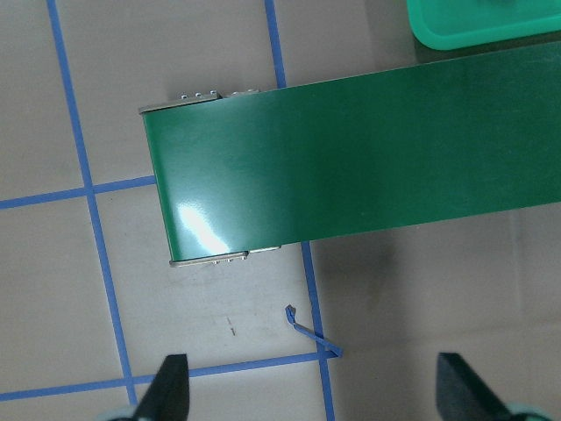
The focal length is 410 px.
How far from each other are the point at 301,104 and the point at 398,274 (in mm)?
228

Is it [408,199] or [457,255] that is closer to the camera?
[408,199]

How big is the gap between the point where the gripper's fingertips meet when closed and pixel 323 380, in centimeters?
36.3

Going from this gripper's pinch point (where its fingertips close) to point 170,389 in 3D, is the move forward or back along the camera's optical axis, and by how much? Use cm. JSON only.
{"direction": "back", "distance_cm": 3.9}

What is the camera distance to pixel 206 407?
499mm

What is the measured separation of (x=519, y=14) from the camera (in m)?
0.435

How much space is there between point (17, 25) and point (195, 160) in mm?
274

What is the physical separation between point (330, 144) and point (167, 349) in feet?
1.032

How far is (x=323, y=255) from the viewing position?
473 millimetres

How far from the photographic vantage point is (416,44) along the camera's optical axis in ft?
1.454

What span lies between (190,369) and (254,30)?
40.4 cm

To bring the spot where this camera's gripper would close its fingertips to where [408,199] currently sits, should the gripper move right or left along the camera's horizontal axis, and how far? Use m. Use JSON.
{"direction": "right", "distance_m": 0.108}

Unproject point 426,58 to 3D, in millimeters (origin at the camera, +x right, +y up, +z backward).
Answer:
(156, 167, -445)

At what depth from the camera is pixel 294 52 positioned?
1.471 ft

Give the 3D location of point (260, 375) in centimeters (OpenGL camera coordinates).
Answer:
(-2.9, -20.1, -49.2)

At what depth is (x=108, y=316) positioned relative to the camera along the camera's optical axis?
48.8cm

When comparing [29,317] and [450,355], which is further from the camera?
[29,317]

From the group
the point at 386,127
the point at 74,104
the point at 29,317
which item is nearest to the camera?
the point at 386,127

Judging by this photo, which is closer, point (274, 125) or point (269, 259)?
point (274, 125)

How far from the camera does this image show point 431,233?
46.7 centimetres

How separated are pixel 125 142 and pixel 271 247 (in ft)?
0.702

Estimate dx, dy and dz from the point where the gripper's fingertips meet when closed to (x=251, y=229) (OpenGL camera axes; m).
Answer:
(-0.044, 0.040, -0.237)

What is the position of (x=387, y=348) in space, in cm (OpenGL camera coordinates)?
(12.3, -16.6, -48.5)

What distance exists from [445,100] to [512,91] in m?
0.062

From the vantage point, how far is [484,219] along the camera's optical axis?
46.3 centimetres

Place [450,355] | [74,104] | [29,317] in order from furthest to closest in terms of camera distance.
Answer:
[29,317], [74,104], [450,355]

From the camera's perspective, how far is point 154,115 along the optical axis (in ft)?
1.279
